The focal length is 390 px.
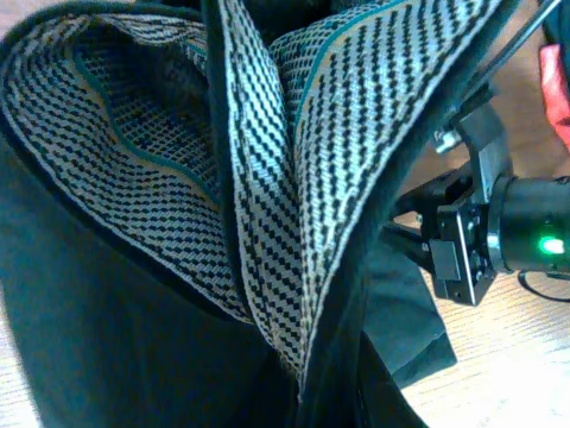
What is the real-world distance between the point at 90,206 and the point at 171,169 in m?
0.037

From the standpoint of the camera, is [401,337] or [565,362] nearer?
[401,337]

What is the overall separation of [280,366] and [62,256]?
0.221 metres

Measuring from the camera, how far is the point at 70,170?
0.172 meters

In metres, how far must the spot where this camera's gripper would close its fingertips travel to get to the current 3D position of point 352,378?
0.021

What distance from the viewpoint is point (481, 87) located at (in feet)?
0.696

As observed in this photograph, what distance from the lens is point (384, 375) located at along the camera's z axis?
0.071m

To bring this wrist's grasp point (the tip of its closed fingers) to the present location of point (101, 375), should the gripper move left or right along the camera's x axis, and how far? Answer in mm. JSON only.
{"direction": "left", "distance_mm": 120}

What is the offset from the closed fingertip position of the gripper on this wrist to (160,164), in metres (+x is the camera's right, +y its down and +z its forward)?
(-0.066, -0.057, 0.090)

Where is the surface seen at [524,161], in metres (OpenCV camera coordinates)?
(0.248, -0.055, 0.376)

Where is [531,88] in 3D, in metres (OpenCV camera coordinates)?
(0.264, -0.135, 0.387)

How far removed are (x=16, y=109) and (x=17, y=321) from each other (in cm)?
14.2

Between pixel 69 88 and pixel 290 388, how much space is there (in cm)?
16.3

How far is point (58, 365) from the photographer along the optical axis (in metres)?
0.245

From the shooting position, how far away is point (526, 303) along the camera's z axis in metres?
0.360

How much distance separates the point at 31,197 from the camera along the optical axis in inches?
9.85

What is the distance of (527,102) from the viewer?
385 mm

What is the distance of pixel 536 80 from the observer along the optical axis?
39.0cm

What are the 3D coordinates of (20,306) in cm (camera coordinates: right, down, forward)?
(-15.7, 5.5, 24.6)

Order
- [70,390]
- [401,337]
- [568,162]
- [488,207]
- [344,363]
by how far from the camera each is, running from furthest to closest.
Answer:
[568,162], [401,337], [70,390], [488,207], [344,363]

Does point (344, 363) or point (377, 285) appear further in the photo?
point (377, 285)

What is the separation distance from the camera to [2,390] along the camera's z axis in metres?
0.243

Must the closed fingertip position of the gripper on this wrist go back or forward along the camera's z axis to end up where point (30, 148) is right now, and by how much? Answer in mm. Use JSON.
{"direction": "forward", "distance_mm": 74}

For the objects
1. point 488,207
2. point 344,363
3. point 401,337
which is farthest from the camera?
point 401,337

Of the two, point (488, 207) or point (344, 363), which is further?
point (488, 207)

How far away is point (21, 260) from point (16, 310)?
3.0 cm
